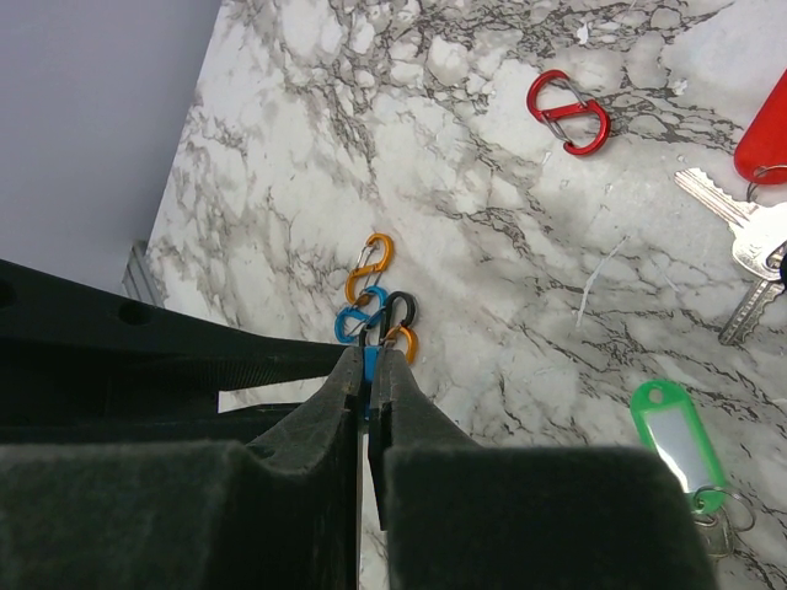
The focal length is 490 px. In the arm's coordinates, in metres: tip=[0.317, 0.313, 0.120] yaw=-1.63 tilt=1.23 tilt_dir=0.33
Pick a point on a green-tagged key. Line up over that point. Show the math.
Green-tagged key: at (668, 423)
Where the gripper would land: (543, 364)
Gap right in the image ≈ 0.051 m
Gap up in the image ≈ -0.024 m
Image right, in the arm's axes = (cos(yaw), sin(yaw)) = (cos(-1.63), sin(-1.63)) = (-0.059, -0.998)
Image up, in the arm's axes = (-sin(yaw), cos(yaw)) = (0.998, -0.059)
Move = gap right · image right + gap up · image up = 0.051 · (-0.059, -0.998) + (-0.024) · (0.998, -0.059) = (-0.027, -0.049) m
Target = tip + move = (0.317, 0.313) + (-0.027, -0.049) = (0.290, 0.264) m
Distance to move = √((-0.027)² + (-0.049)²) = 0.056 m
Lined up to begin with (within 0.02 m)? 0.056 ≥ 0.02, so no
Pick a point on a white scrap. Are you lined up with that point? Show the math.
White scrap: at (594, 275)
Where the gripper would land: (543, 364)
Gap right in the image ≈ 0.027 m
Gap up in the image ≈ 0.037 m
Image right, in the arm's axes = (cos(yaw), sin(yaw)) = (cos(-1.63), sin(-1.63)) = (-0.059, -0.998)
Image up, in the arm's axes = (-sin(yaw), cos(yaw)) = (0.998, -0.059)
Move = gap right · image right + gap up · image up = 0.027 · (-0.059, -0.998) + 0.037 · (0.998, -0.059) = (0.035, -0.029) m
Target = tip + move = (0.317, 0.313) + (0.035, -0.029) = (0.352, 0.284) m
Distance to move = √(0.035² + (-0.029)²) = 0.045 m
Lined up (within 0.02 m)? 0.045 ≥ 0.02, so no
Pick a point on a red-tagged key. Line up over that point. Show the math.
Red-tagged key: at (764, 144)
Where the gripper would land: (543, 364)
Gap right in the image ≈ 0.092 m
Gap up in the image ≈ 0.071 m
Image right, in the arm's axes = (cos(yaw), sin(yaw)) = (cos(-1.63), sin(-1.63)) = (-0.059, -0.998)
Image up, in the arm's axes = (-sin(yaw), cos(yaw)) = (0.998, -0.059)
Move = gap right · image right + gap up · image up = 0.092 · (-0.059, -0.998) + 0.071 · (0.998, -0.059) = (0.065, -0.096) m
Target = tip + move = (0.317, 0.313) + (0.065, -0.096) = (0.382, 0.217) m
Distance to move = √(0.065² + (-0.096)²) = 0.116 m
Lined up to begin with (within 0.02 m)? 0.116 ≥ 0.02, so no
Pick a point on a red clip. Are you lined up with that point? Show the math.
Red clip: at (585, 107)
Where the gripper would land: (543, 364)
Gap right in the image ≈ 0.034 m
Gap up in the image ≈ 0.110 m
Image right, in the arm's axes = (cos(yaw), sin(yaw)) = (cos(-1.63), sin(-1.63)) = (-0.059, -0.998)
Image up, in the arm's axes = (-sin(yaw), cos(yaw)) = (0.998, -0.059)
Move = gap right · image right + gap up · image up = 0.034 · (-0.059, -0.998) + 0.110 · (0.998, -0.059) = (0.108, -0.040) m
Target = tip + move = (0.317, 0.313) + (0.108, -0.040) = (0.425, 0.273) m
Distance to move = √(0.108² + (-0.040)²) = 0.115 m
Lined up (within 0.02 m)? 0.115 ≥ 0.02, so no
